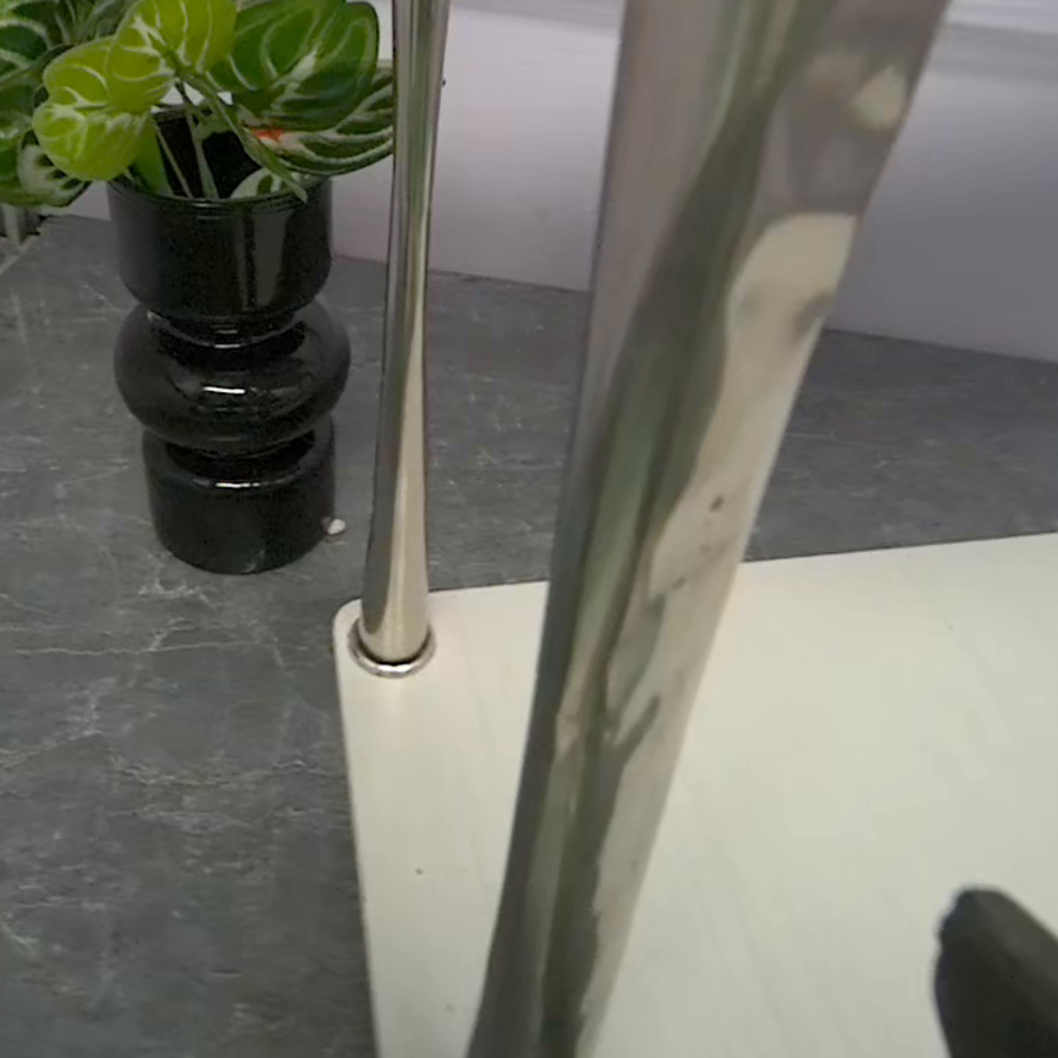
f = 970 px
For the black pot near (225, 346), is its width over 0.21 m? (yes/no) Answer: No.
